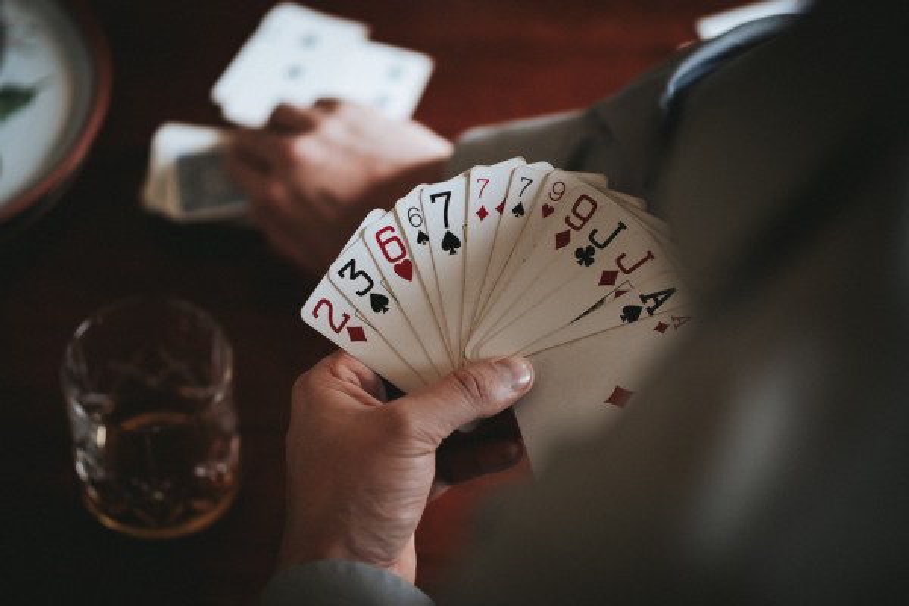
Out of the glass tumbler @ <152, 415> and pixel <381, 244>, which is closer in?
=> pixel <381, 244>
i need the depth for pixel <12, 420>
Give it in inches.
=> about 23.6 inches
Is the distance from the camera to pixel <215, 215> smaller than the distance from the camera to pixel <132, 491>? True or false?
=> false
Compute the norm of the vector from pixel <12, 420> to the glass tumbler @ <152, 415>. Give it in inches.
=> about 2.3 inches
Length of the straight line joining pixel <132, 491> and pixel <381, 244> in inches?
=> about 7.9 inches
